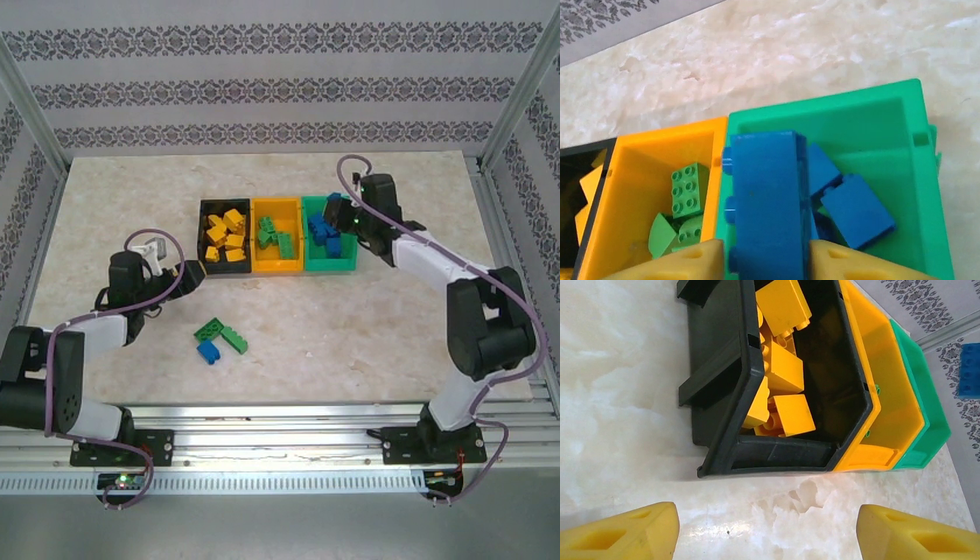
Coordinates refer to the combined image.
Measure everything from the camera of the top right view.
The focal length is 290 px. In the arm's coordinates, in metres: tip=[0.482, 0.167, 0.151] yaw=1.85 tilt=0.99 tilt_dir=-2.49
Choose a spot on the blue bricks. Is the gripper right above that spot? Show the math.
Blue bricks: at (856, 212)
Spot straight below the gripper: (766, 254)
Error right in the image ≈ 0.010 m
Error up in the image ≈ 0.032 m
Image right, in the arm's axes = (cos(yaw), sin(yaw)) = (cos(1.85), sin(1.85)) = (-0.276, 0.961)
Image up, in the arm's axes = (-sin(yaw), cos(yaw)) = (-0.961, -0.276)
Move = error right * image right + error up * image up = 0.010 * (-0.276, 0.961) + 0.032 * (-0.961, -0.276) = (-0.034, 0.001) m
Target = tip + move = (0.482, 0.167) + (-0.034, 0.001) = (0.448, 0.168) m
Length of the move = sqrt((-0.034)^2 + 0.001^2) = 0.034 m
Lined up (within 0.02 m)? 0.034 >= 0.02, so no
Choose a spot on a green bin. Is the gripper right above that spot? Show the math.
Green bin: at (897, 98)
Spot straight below the gripper: (766, 254)
Error right in the image ≈ 0.048 m
Error up in the image ≈ 0.080 m
Image right, in the arm's axes = (cos(yaw), sin(yaw)) = (cos(1.85), sin(1.85)) = (-0.276, 0.961)
Image up, in the arm's axes = (-sin(yaw), cos(yaw)) = (-0.961, -0.276)
Move = error right * image right + error up * image up = 0.048 * (-0.276, 0.961) + 0.080 * (-0.961, -0.276) = (-0.090, 0.024) m
Target = tip + move = (0.482, 0.167) + (-0.090, 0.024) = (0.392, 0.191) m
Length of the move = sqrt((-0.090)^2 + 0.024^2) = 0.093 m
Lined up (within 0.02 m)? 0.093 >= 0.02, so no
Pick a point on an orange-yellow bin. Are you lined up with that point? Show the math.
Orange-yellow bin: at (669, 136)
Spot straight below the gripper: (766, 254)
Error right in the image ≈ -0.115 m
Error up in the image ≈ 0.096 m
Image right, in the arm's axes = (cos(yaw), sin(yaw)) = (cos(1.85), sin(1.85)) = (-0.276, 0.961)
Image up, in the arm's axes = (-sin(yaw), cos(yaw)) = (-0.961, -0.276)
Move = error right * image right + error up * image up = -0.115 * (-0.276, 0.961) + 0.096 * (-0.961, -0.276) = (-0.061, -0.137) m
Target = tip + move = (0.482, 0.167) + (-0.061, -0.137) = (0.421, 0.030) m
Length of the move = sqrt((-0.061)^2 + (-0.137)^2) = 0.150 m
Lined up (within 0.02 m)? 0.150 >= 0.02, so no
